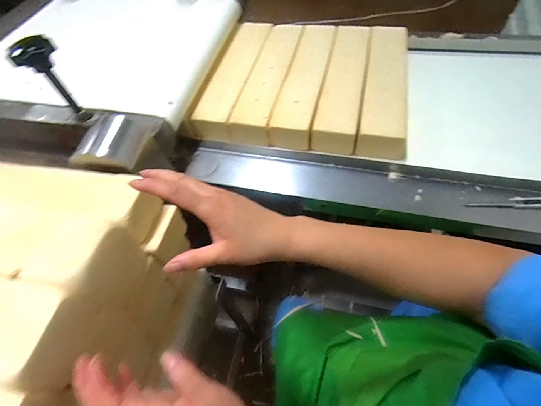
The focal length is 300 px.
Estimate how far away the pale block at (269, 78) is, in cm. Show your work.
Edge pixels: (280, 25), (245, 143)
Real size ≈ 27.1 cm
Size in the image = √((280 - 245)² + (143 - 25)²) = 123 px
Depth = focal length · real size / size in the image = 300 · 27.1 / 123 = 66.1 cm
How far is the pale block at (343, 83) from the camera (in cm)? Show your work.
Edge pixels: (351, 26), (331, 153)
Real size ≈ 26.9 cm
Size in the image = √((351 - 331)² + (153 - 26)²) = 129 px
Depth = focal length · real size / size in the image = 300 · 26.9 / 129 = 62.6 cm
